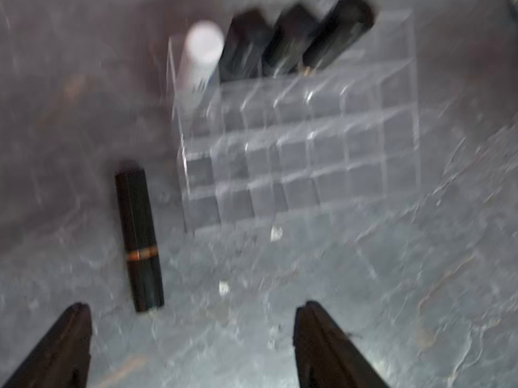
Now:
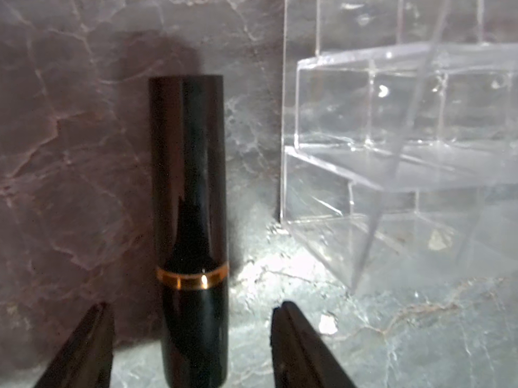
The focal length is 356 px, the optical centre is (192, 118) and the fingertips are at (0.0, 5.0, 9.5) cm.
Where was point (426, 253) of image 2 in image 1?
[271, 242]
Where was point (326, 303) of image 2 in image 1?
[220, 274]
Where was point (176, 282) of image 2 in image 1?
[132, 257]
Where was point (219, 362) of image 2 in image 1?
[158, 293]
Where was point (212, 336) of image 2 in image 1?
[152, 281]
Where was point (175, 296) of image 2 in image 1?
[132, 264]
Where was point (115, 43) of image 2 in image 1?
[101, 164]
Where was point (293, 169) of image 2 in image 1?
[188, 205]
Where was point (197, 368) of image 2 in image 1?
[146, 297]
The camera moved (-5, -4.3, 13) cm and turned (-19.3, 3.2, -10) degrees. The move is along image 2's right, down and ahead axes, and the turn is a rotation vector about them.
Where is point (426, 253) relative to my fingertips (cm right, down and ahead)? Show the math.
In image 1: (271, 242)
Lens distortion: small
Without the rotation = (271, 242) rotated by (19.3, -3.2, 10) degrees = (235, 127)
Disparity in x = 235 - 426 = -191 px
Pixels from centre = 235 - 192 = 43 px
Depth = (focal length * move right - pixels from centre * move ahead) / disparity = (356 * (-5) - 43 * 13) / (-191) = (-1780 - 559) / (-191) = -2339 / (-191) = 12.2 cm
Right of the camera ~ 8.0 cm
Down from the camera ~ 4.4 cm
From the fingertips = (right, down, depth) - fingertips = (8.0, 4.4, 12.2) - (0.0, 5.0, 9.5) = (8.0, -0.6, 2.7) cm
Is that point where the fingertips would close? no
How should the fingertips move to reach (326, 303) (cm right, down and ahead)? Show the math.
In image 1: (220, 274)
Lens distortion: small
Without the rotation = (220, 274) rotated by (19.3, -3.2, 10) degrees = (183, 146)
Disparity in y = 146 - 303 = -157 px
Pixels from centre = 146 - 118 = 28 px
Depth = (focal length * move down - pixels from centre * move ahead) / disparity = (356 * (-4.3) - 28 * 13) / (-157) = (-1530.8 - 364) / (-157) = -1894.8 / (-157) = 12.1 cm
Right of the camera ~ 4.5 cm
Down from the camera ~ 5.8 cm
From the fingertips = (right, down, depth) - fingertips = (4.5, 5.8, 12.1) - (0.0, 5.0, 9.5) = (4.5, 0.8, 2.6) cm
Is that point where the fingertips would close? no
